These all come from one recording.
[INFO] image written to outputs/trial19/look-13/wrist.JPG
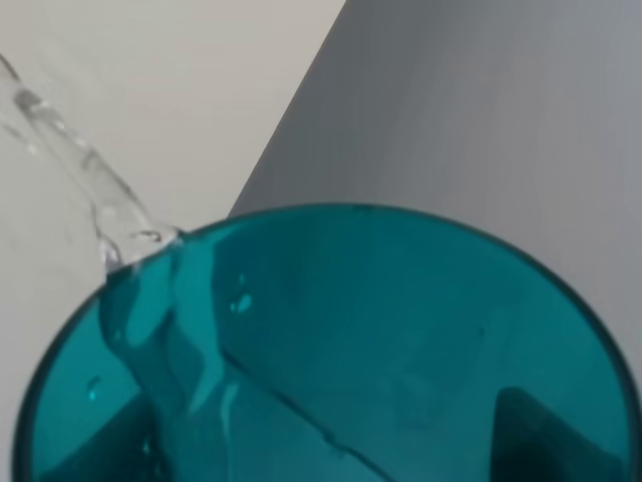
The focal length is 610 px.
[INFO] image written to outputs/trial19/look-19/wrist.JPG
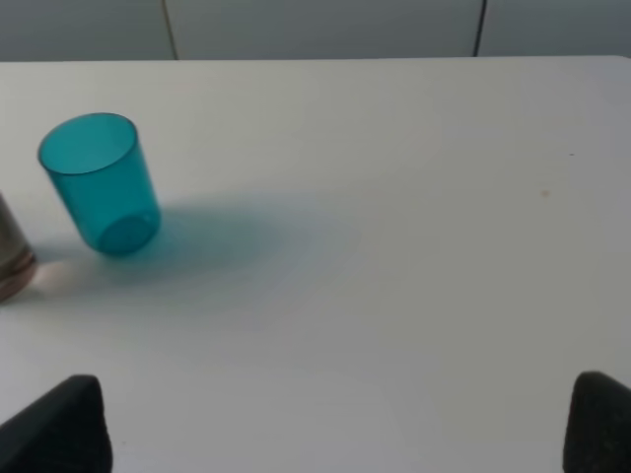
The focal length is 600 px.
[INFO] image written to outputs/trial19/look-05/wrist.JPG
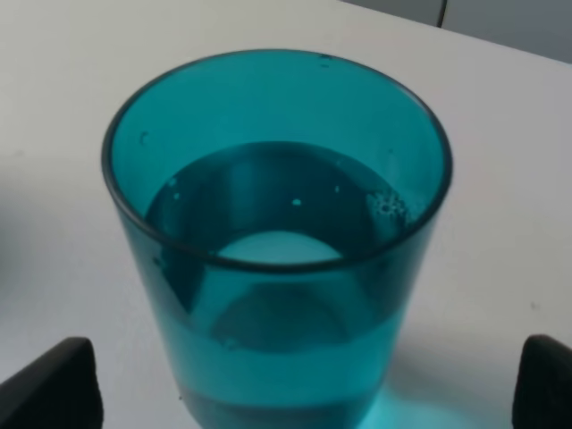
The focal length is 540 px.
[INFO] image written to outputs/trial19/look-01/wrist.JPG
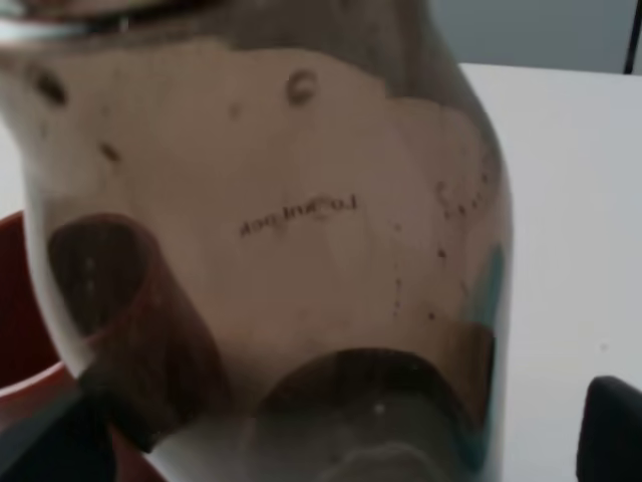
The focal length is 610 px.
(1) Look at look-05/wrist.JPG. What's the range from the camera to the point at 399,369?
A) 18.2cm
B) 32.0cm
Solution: A
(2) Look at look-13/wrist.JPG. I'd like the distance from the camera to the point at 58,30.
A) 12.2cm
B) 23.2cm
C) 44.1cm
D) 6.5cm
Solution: B
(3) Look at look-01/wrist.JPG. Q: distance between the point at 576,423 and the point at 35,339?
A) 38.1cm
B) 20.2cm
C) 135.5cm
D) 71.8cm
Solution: B
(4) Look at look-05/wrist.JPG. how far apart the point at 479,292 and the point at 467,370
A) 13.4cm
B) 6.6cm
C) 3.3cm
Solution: C
